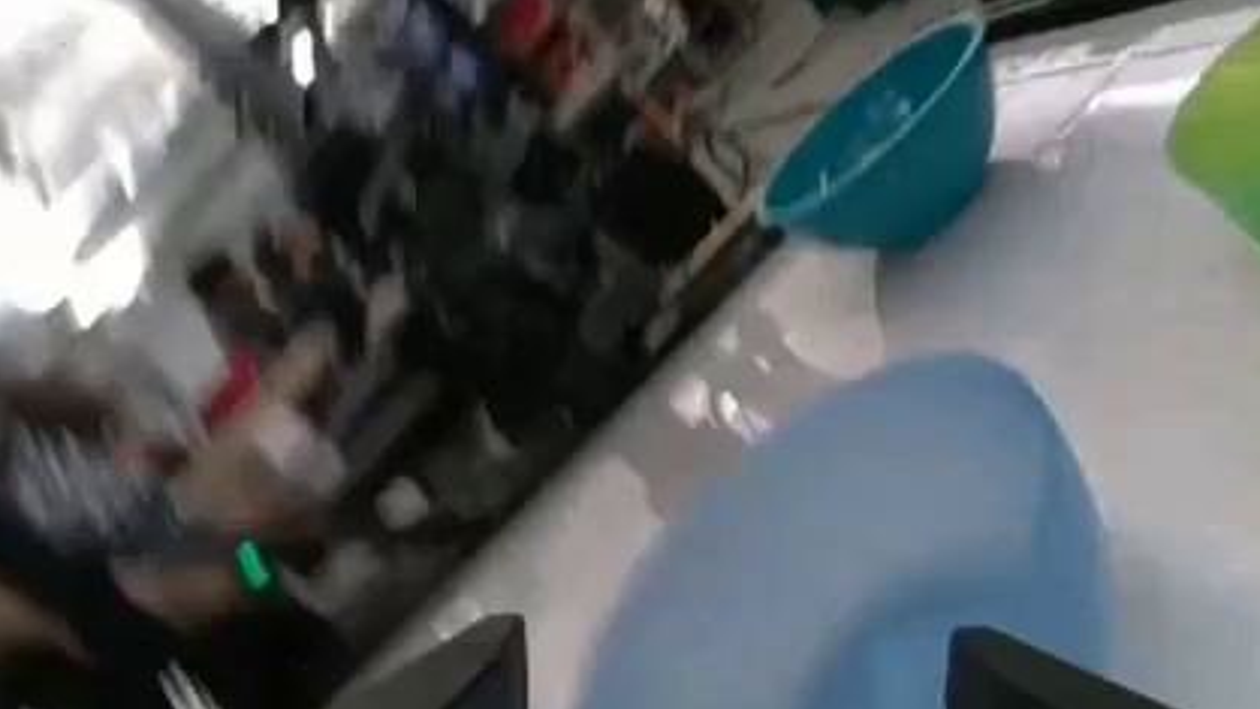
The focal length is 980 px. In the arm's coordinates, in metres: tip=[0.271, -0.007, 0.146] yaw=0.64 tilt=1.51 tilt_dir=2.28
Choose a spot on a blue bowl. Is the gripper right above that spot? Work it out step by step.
Blue bowl: at (881, 173)
Spot straight below the gripper: below the picture
Gap right in the picture ≈ 0.069 m
Gap up in the picture ≈ 0.420 m
Picture right, in the arm's axes = (cos(yaw), sin(yaw)) = (cos(0.64), sin(0.64)) = (0.802, 0.597)
Picture up, in the arm's axes = (-sin(yaw), cos(yaw)) = (-0.597, 0.802)
Move = gap right × picture right + gap up × picture up = 0.069 × (0.802, 0.597) + 0.420 × (-0.597, 0.802) = (-0.195, 0.378) m
Goal = tip + move = (0.271, -0.007) + (-0.195, 0.378) = (0.076, 0.371) m
Distance to move = √((-0.195)² + 0.378²) = 0.425 m
Lined up (within 0.02 m)? 0.425 ≥ 0.02, so no
